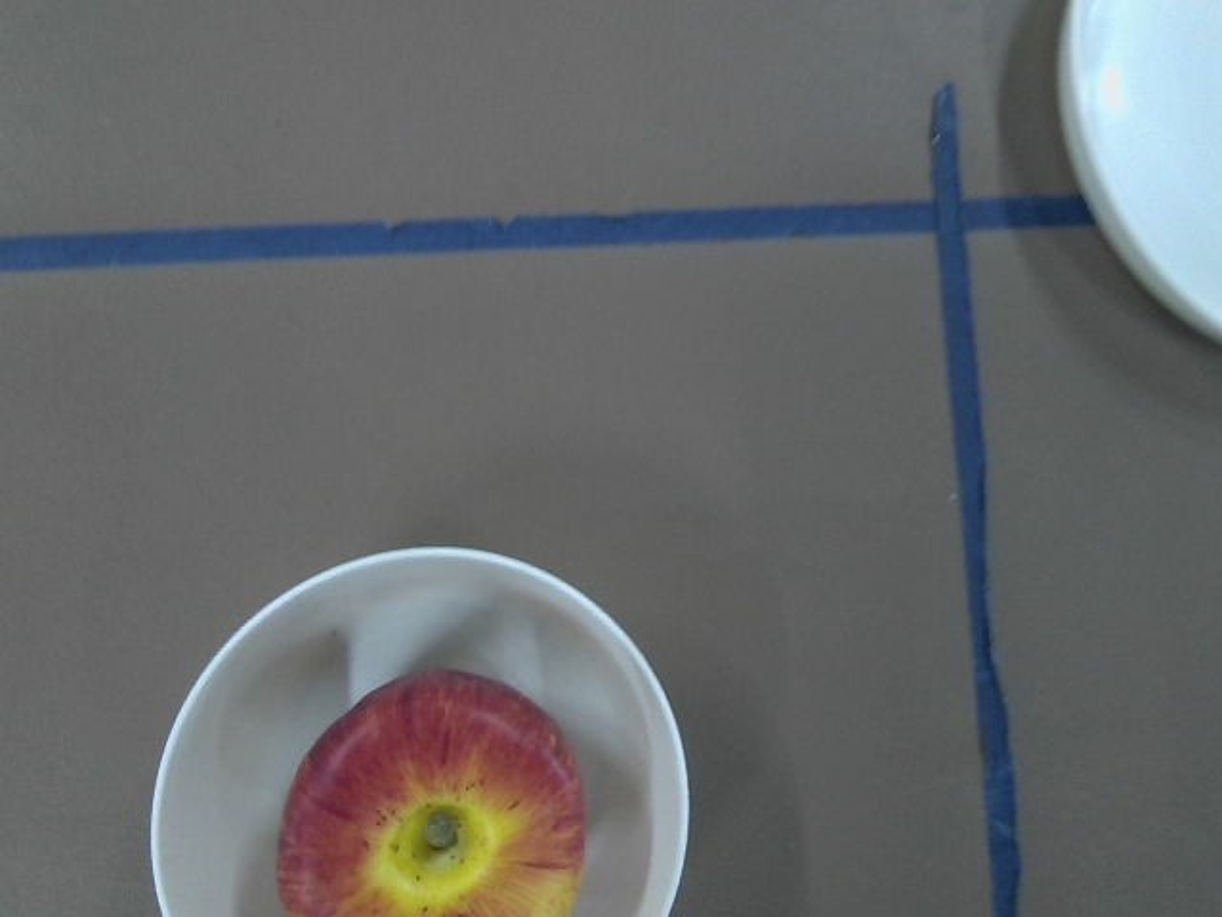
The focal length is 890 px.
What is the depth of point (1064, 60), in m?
0.266
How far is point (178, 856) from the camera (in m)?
0.200
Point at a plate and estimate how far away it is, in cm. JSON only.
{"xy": [1138, 58], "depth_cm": 27.0}
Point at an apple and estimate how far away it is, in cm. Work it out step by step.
Pixel: (434, 803)
Endpoints: (289, 793), (581, 793)
Apparent size = 581 - 289 = 292 px
True size: about 6.6 cm
Distance = focal length * true size / apparent size = 890 * 6.6 / 292 = 20.1 cm
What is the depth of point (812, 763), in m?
0.253
